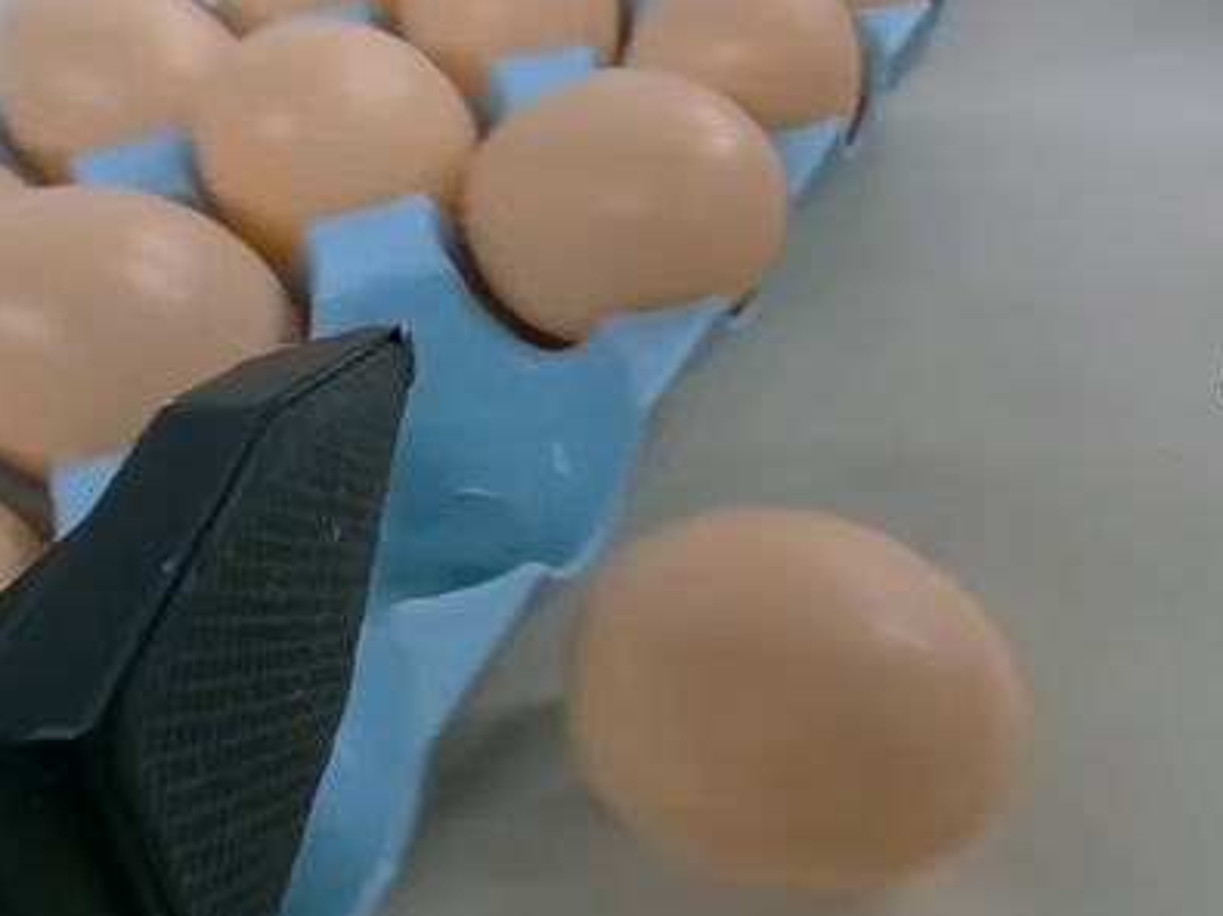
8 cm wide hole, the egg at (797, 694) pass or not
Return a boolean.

true

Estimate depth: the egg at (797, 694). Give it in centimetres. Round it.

12

